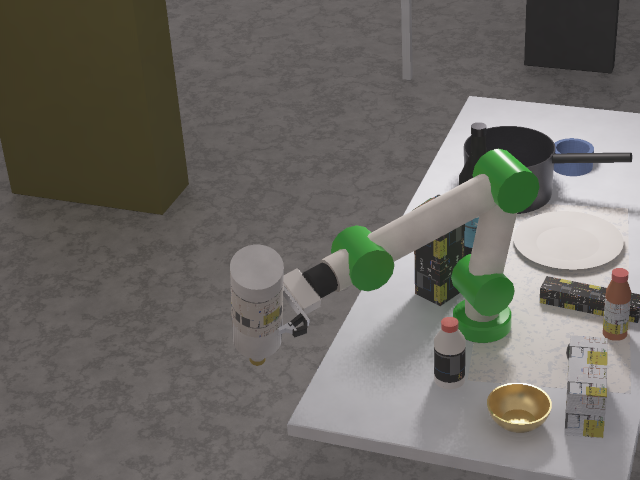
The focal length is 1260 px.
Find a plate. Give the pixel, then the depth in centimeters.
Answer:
[568, 240], 263.1 centimeters

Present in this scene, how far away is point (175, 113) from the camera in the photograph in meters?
4.167

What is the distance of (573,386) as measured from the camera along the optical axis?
2.095 m

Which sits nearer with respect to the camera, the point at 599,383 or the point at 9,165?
the point at 599,383

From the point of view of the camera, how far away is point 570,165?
284.9cm

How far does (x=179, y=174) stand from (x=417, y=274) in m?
1.932

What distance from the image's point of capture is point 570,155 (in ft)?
8.857

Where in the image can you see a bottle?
(256,301)

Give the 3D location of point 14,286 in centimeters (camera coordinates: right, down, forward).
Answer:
(-94.2, 14.3, 387.3)

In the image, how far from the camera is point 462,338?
2.213 metres

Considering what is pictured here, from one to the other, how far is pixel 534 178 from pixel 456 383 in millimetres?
390

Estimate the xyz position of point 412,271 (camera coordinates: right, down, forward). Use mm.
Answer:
(190, 65, 2573)

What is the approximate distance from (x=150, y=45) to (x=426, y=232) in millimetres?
1946

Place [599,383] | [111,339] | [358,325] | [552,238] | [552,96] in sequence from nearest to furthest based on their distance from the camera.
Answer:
[599,383], [358,325], [552,238], [111,339], [552,96]

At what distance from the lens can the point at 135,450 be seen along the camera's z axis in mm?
3206

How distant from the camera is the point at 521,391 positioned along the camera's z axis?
218.8 centimetres

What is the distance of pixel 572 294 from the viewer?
94.98 inches

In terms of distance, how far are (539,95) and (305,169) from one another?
101.5cm

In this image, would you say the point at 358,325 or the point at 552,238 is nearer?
the point at 358,325
